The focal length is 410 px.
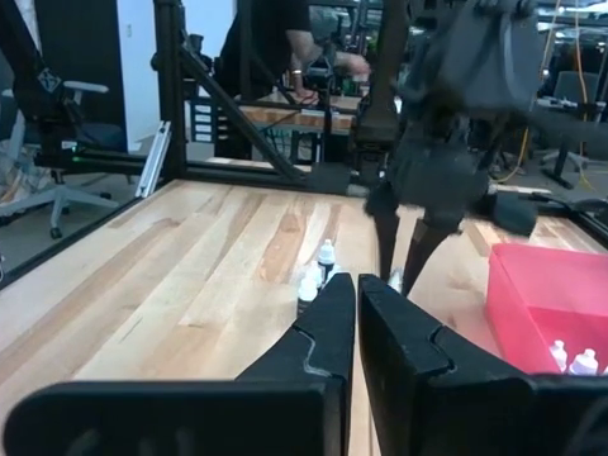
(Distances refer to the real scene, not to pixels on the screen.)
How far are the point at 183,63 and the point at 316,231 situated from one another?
1.243 feet

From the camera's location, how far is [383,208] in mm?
330

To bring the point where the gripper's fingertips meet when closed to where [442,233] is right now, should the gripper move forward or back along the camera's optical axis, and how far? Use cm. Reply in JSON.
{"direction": "forward", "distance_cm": 21.8}

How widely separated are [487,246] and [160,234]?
0.45 meters

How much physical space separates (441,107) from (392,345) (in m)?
0.26

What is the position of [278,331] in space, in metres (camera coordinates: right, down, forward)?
(-0.023, 0.094, 0.378)

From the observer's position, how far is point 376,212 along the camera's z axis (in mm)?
332

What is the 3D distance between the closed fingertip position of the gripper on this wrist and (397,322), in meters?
0.03

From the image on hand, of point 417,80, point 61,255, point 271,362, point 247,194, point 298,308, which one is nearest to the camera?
point 271,362

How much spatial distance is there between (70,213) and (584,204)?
267.7cm

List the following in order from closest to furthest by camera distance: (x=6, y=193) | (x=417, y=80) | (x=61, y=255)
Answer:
(x=417, y=80) → (x=61, y=255) → (x=6, y=193)

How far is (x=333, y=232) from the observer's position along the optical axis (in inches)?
23.56

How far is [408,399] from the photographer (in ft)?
0.22

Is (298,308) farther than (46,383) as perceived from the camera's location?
Yes

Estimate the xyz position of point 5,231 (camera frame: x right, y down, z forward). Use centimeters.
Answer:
(-164.7, 1.8, 234.4)

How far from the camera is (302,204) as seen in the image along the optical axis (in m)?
0.70

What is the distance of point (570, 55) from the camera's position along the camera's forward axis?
10.902 ft

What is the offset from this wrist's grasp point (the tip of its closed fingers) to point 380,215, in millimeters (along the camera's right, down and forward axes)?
(46, -28, 223)

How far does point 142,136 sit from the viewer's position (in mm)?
3039

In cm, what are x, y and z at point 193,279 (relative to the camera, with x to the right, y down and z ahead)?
(-12.0, 5.6, 45.6)

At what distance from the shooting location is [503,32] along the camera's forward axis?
0.23 meters

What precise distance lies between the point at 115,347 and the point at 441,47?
334mm

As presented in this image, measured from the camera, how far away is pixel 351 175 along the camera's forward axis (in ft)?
2.53

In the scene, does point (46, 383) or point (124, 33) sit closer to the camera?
point (46, 383)

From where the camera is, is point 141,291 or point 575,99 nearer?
point 141,291

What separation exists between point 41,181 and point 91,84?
753 millimetres

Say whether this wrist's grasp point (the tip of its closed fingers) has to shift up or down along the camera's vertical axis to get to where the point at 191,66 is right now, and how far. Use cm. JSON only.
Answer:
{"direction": "up", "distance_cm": 29.4}
